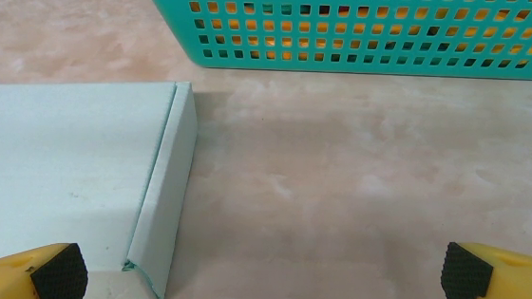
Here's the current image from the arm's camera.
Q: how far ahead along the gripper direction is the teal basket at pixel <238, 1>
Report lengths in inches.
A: 5.8
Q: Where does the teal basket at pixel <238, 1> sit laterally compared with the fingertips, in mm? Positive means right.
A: -14
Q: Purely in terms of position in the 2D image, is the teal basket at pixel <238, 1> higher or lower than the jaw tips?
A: higher
